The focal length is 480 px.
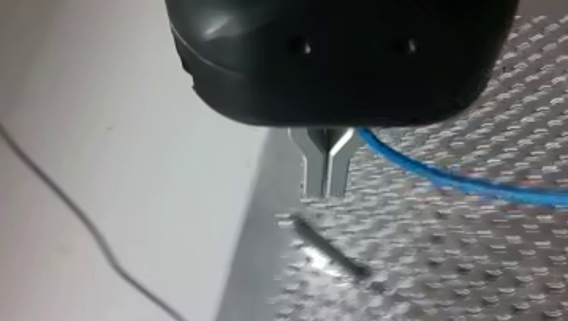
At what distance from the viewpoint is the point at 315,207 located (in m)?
0.42

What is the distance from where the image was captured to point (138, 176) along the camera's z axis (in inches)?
20.16

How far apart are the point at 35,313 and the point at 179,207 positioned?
18.5 cm

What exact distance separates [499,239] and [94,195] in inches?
15.88

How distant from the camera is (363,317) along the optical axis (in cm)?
37.6

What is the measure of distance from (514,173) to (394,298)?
136 mm

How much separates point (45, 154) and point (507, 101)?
19.84 inches

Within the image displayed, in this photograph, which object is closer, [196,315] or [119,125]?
[196,315]

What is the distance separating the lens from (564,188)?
1.183ft

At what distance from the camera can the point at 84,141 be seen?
22.20 inches

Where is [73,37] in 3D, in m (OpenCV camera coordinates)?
(-0.278, -0.163, 0.644)

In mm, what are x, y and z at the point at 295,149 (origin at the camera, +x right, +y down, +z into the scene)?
(10, -10, 452)

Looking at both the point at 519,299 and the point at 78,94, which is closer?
the point at 519,299

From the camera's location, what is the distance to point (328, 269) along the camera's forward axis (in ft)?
1.31

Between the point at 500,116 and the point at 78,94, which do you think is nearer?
the point at 500,116

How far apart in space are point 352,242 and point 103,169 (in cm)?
29.4

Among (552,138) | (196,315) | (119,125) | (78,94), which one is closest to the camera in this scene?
(552,138)

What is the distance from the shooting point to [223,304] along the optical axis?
42.0cm

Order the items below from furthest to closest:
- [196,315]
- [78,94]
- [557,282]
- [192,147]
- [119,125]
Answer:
1. [78,94]
2. [119,125]
3. [192,147]
4. [196,315]
5. [557,282]

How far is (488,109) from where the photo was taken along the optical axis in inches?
15.91

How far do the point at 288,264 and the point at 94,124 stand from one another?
30.8cm

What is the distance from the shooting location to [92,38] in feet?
2.07

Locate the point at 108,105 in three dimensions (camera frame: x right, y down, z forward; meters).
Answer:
(-0.209, -0.066, 0.576)
